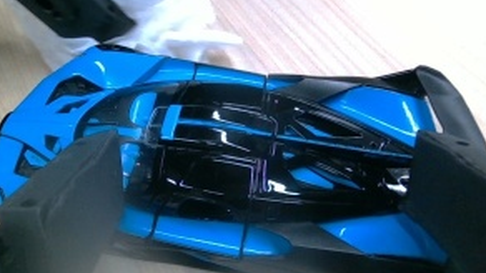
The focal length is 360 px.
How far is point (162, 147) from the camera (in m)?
0.102
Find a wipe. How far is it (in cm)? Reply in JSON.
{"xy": [163, 5], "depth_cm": 14.0}
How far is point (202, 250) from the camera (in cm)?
9.5
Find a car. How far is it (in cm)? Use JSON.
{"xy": [238, 155], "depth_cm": 9.9}
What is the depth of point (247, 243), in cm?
9.4
